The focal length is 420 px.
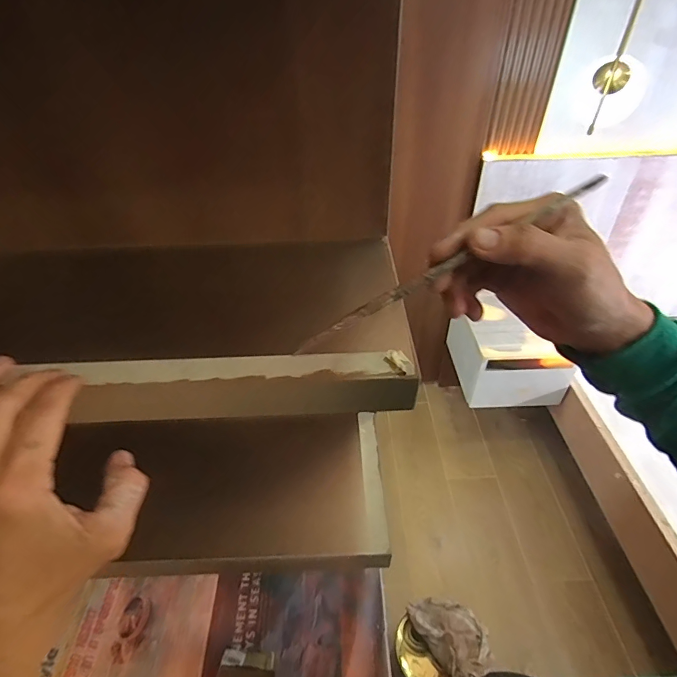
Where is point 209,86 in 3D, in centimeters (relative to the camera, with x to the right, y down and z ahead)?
(-10.7, -20.9, 34.5)

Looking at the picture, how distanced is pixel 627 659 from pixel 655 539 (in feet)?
1.119

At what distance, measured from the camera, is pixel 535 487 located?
1564 millimetres

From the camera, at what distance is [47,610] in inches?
8.64

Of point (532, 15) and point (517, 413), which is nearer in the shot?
point (532, 15)

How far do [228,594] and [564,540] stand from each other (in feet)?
4.085

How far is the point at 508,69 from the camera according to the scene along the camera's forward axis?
1163mm

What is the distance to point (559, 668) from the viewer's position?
1.202 m

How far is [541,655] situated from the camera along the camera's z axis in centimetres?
122.8

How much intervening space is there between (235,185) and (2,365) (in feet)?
0.784

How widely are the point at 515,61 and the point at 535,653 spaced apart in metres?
1.699

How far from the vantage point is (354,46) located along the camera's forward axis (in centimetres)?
33.2

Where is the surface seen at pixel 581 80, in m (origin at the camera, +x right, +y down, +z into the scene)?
(0.701, -0.743, 1.204)

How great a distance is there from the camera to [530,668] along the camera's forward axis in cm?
120.0

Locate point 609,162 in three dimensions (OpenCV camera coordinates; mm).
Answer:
(850, -554, 1309)

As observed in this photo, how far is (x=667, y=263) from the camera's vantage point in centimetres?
168.2

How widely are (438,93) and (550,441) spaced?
137.7 centimetres

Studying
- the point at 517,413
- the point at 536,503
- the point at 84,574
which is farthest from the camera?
the point at 517,413

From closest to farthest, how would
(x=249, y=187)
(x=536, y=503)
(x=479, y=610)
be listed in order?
(x=249, y=187) → (x=479, y=610) → (x=536, y=503)

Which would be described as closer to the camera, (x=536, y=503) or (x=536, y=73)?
(x=536, y=73)

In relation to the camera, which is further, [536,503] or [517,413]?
[517,413]

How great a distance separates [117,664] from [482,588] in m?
1.178

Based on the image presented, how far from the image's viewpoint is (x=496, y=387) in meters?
1.454
